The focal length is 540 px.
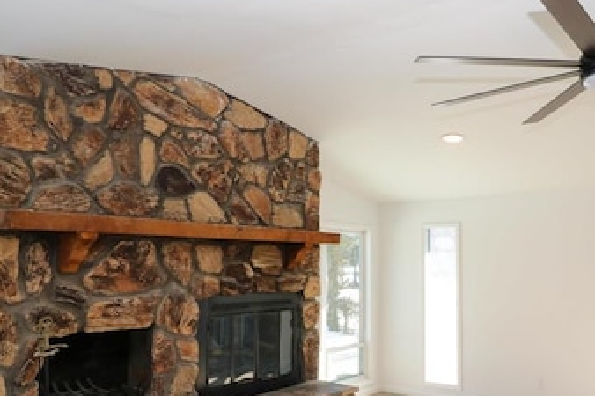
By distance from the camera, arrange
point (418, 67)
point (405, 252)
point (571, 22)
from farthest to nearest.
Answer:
point (405, 252) → point (418, 67) → point (571, 22)

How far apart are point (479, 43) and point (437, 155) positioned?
1.87 metres

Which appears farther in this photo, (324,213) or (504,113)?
(324,213)

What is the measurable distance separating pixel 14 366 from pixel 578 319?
447 centimetres

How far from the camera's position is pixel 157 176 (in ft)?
11.7

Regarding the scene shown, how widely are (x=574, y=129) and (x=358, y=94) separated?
1.67 m

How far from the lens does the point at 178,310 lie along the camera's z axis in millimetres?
3534

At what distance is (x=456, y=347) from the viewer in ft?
18.4

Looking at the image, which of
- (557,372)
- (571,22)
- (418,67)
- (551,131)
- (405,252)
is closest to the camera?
(571,22)

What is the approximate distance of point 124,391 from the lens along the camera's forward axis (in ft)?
11.4

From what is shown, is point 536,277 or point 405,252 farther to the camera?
point 405,252

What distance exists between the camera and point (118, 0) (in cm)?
249

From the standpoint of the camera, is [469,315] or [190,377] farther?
[469,315]

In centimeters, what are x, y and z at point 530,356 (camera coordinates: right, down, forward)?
(230, 156, 502)

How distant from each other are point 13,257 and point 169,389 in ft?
3.94

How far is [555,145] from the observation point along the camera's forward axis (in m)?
4.19

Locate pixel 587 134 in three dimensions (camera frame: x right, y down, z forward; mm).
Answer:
(2204, -483, 3948)

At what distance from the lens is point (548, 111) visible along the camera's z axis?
249 centimetres

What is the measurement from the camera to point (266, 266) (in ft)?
13.6

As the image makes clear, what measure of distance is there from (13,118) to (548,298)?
4.54m

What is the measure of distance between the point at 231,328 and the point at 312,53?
76.5 inches

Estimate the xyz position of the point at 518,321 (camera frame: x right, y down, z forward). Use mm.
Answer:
(2223, 1237, 5154)

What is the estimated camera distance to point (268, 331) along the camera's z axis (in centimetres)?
414
